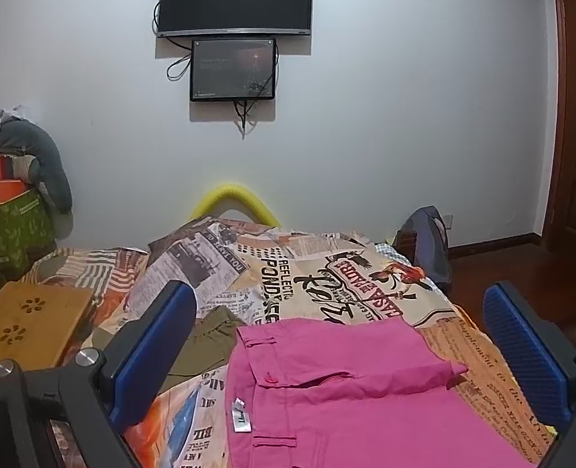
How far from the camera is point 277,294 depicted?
2.669 feet

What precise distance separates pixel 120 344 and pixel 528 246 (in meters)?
2.701

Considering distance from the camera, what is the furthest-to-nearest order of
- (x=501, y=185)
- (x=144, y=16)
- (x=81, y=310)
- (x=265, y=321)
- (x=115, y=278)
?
(x=501, y=185)
(x=144, y=16)
(x=115, y=278)
(x=81, y=310)
(x=265, y=321)

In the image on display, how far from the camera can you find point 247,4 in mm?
1346

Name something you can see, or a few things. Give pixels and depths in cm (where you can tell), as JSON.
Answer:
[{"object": "pink pants", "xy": [360, 414], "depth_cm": 39.4}, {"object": "small white tag", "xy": [239, 414], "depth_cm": 38.2}, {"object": "wooden tray", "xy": [21, 340]}]

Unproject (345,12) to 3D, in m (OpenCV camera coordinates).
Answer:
(0.259, -1.111, 1.475)

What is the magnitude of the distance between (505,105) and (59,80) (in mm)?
2624

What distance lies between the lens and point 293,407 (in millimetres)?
406

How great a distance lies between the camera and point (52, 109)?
143.6 cm

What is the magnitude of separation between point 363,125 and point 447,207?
29.59 inches

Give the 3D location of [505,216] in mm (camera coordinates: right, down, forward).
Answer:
(1484, -81, 2060)

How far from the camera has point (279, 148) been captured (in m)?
1.685

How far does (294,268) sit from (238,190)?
90.4 centimetres

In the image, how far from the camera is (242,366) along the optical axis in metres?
0.480

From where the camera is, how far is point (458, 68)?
65.06 inches

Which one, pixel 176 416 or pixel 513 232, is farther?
pixel 513 232

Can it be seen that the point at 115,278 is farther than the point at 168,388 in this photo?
Yes

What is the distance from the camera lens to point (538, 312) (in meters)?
1.416
